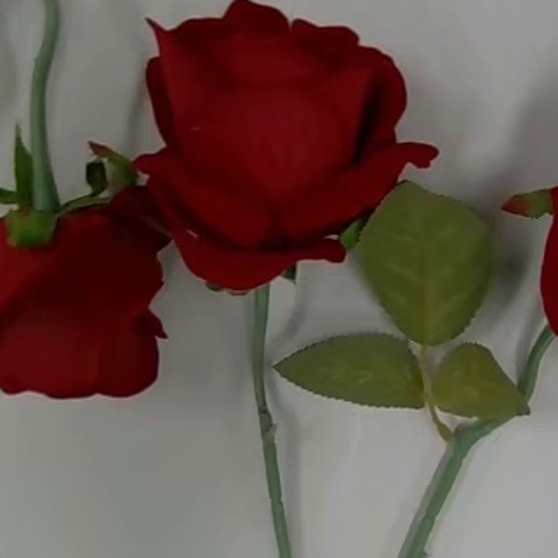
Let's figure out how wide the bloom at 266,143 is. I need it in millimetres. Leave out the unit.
79

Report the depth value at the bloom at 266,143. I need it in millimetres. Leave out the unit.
181

